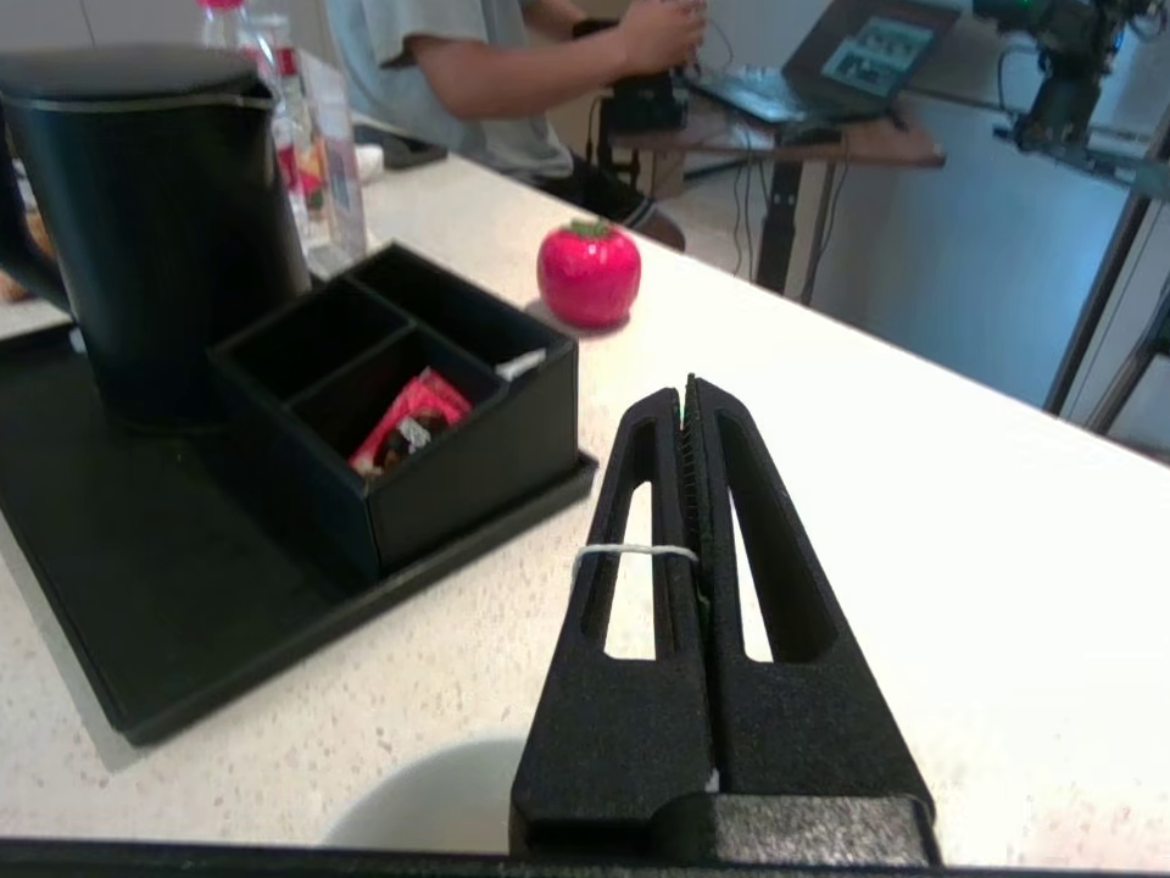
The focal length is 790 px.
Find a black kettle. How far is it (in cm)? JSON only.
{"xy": [137, 123], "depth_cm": 36.4}
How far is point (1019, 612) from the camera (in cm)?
35.5
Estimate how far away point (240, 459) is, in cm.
43.5
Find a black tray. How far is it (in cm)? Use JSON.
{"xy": [202, 589], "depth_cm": 35.6}
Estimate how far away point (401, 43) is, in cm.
104.2
